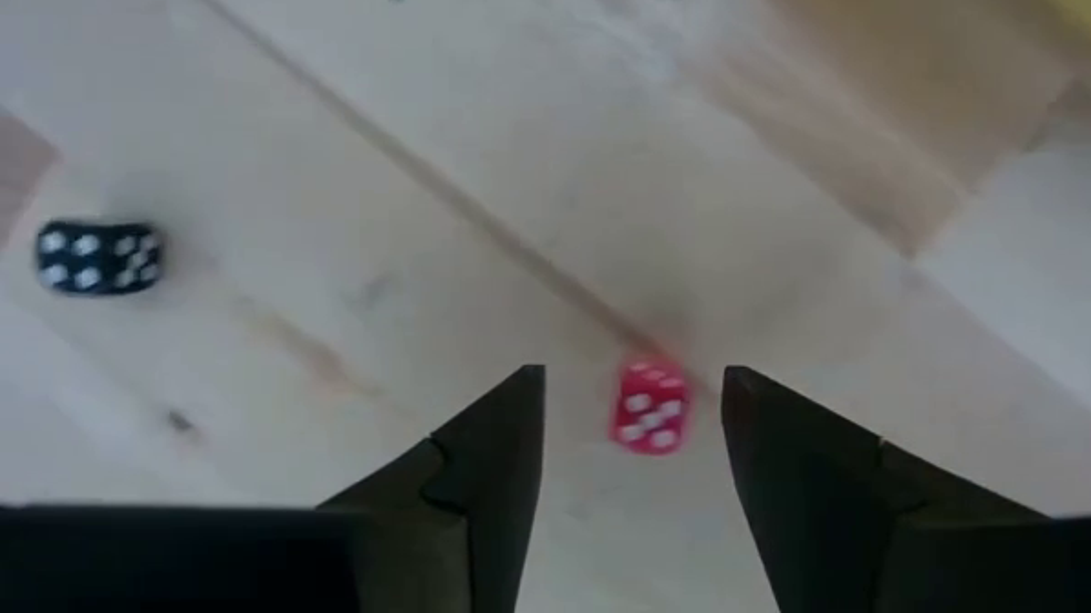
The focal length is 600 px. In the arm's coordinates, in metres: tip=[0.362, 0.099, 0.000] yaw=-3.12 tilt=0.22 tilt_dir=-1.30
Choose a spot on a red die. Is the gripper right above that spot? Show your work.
Red die: at (648, 418)
Going straight down, the gripper lands at: (639, 371)
Error right in the image ≈ 0.003 m
Error up in the image ≈ -0.010 m
Image right, in the arm's axes = (cos(yaw), sin(yaw)) = (cos(-3.12), sin(-3.12)) = (-1.000, -0.022)
Image up, in the arm's axes = (-sin(yaw), cos(yaw)) = (0.022, -1.000)
Move = error right · image right + error up · image up = 0.003 · (-1.000, -0.022) + (-0.010) · (0.022, -1.000) = (-0.003, 0.010) m
New position = tip + move = (0.362, 0.099) + (-0.003, 0.010) = (0.359, 0.109) m
Distance to move = √((-0.003)² + 0.010²) = 0.010 m
Lined up (within 0.02 m)? 0.010 < 0.02, so yes
